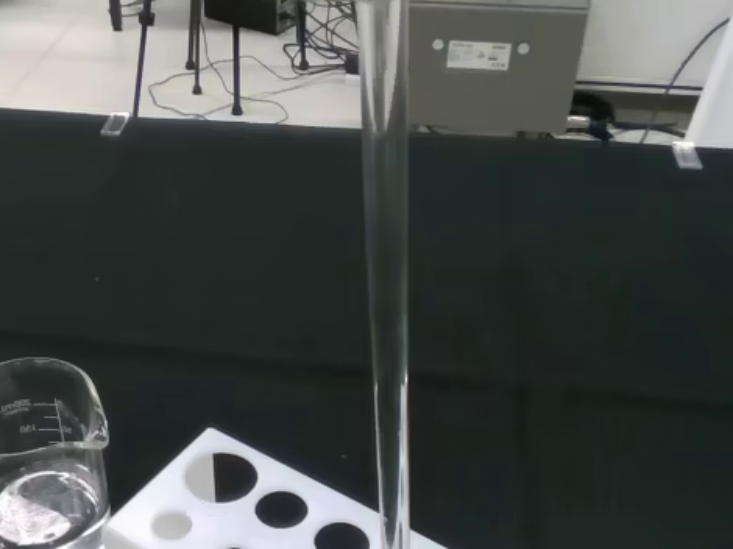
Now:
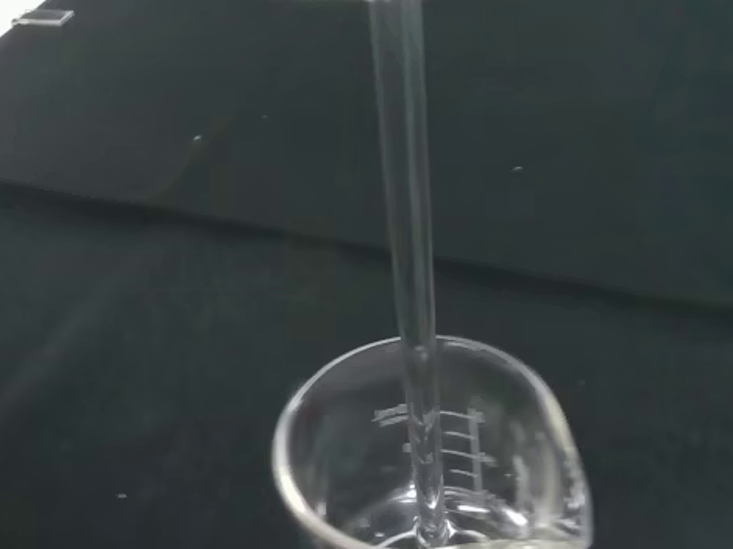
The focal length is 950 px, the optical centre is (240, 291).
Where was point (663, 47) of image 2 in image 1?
[188, 201]
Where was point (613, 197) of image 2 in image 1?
[155, 294]
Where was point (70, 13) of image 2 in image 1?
out of view
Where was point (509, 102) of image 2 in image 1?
[92, 235]
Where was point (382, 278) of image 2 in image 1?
[8, 351]
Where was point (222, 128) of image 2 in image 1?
out of view
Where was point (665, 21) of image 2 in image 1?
[190, 184]
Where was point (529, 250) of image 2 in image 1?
[103, 328]
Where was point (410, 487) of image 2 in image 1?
hidden
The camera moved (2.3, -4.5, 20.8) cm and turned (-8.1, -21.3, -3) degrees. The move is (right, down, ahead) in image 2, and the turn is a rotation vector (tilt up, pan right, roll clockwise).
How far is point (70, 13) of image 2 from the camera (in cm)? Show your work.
Same point in image 1: out of view, so can't triangulate
Estimated depth ≈ 69.5 cm
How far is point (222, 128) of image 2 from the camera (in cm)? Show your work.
Same point in image 1: out of view, so can't triangulate
Estimated depth ≈ 53.3 cm
